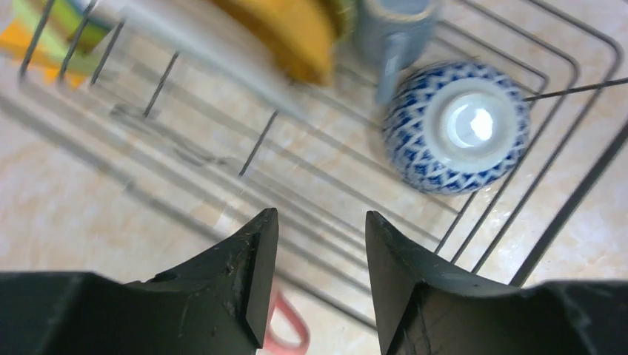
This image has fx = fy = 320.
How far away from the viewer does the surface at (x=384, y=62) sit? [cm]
The depth is 21.5 centimetres.
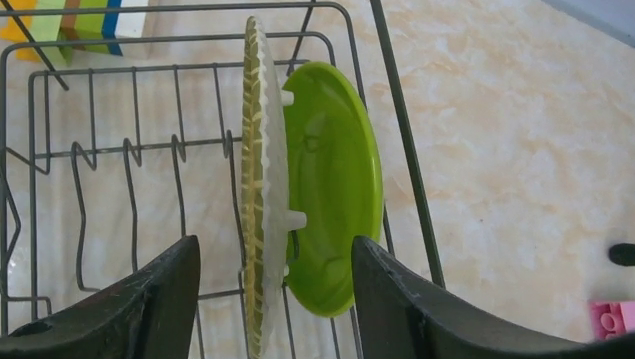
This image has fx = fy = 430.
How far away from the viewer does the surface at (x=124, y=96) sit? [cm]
The depth is 32.7 centimetres.
